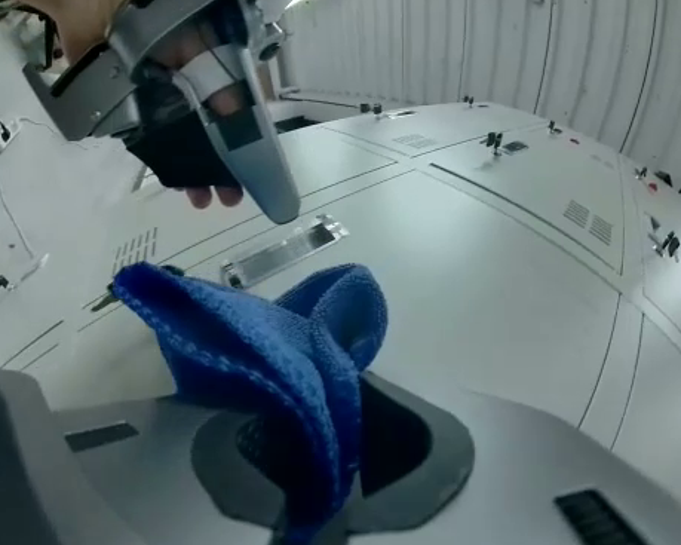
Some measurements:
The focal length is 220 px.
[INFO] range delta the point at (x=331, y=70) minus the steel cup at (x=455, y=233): Steel cup not visible
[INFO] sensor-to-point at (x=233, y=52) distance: 0.071 m
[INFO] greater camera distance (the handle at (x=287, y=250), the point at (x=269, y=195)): The handle at (x=287, y=250)
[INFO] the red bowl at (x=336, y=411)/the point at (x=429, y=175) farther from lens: Can't see any red bowl
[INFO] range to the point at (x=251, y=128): 0.093 m
